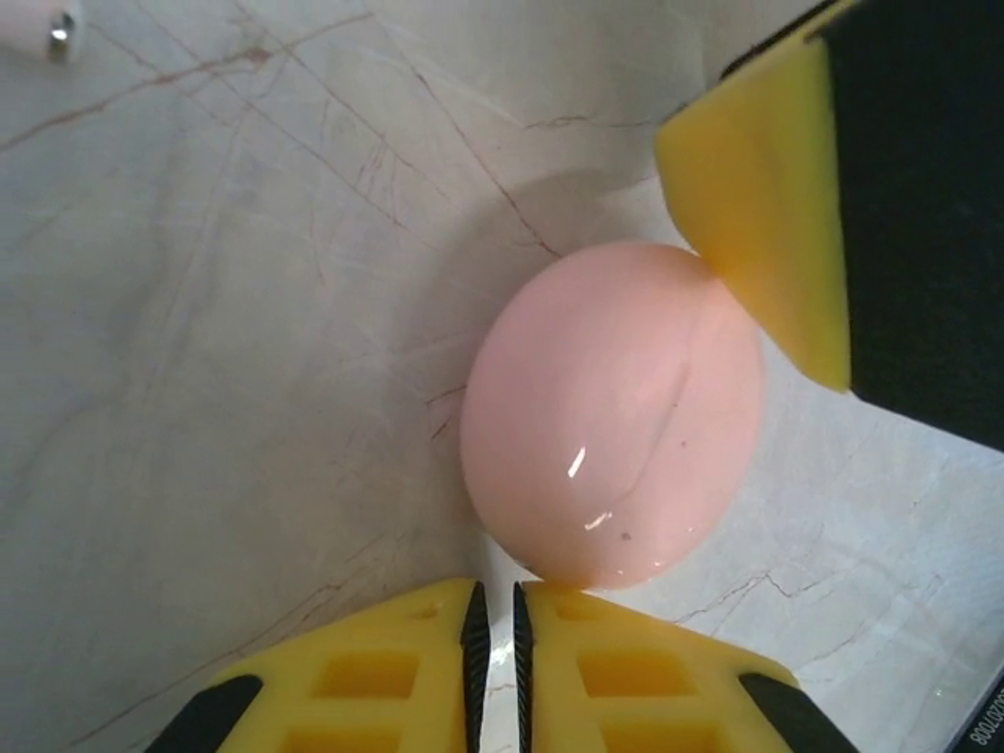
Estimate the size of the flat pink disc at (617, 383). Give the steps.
Actual size: about 4.5 cm
Edges: (574, 584), (648, 244)
Size in the image = sqrt((648 - 574)^2 + (584 - 244)^2) = 348 px
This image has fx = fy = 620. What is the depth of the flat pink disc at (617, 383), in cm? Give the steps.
Depth = focal length * actual size / size in the image = 620 * 4.5 / 348 = 8.0 cm
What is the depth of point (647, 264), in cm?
7.8
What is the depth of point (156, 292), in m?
0.06
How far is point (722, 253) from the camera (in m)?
0.07
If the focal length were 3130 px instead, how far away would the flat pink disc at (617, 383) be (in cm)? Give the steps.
Depth = focal length * actual size / size in the image = 3130 * 4.5 / 348 = 40.5 cm
